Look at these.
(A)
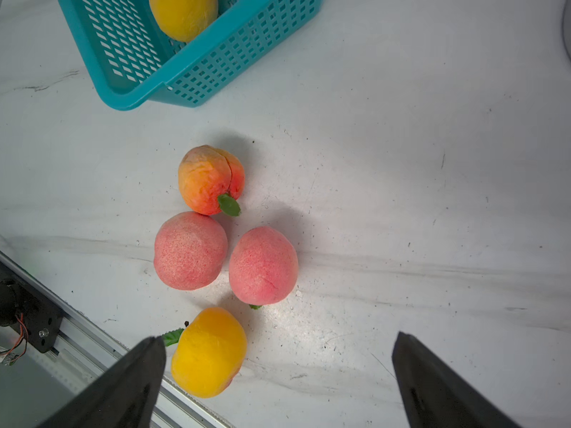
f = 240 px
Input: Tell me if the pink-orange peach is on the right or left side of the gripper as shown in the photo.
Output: left
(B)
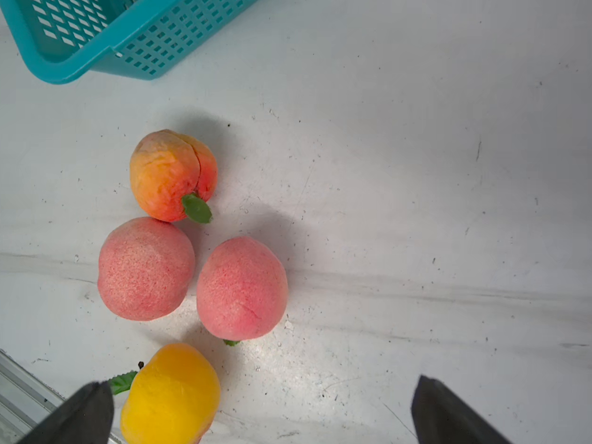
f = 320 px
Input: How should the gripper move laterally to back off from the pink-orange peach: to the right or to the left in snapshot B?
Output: right
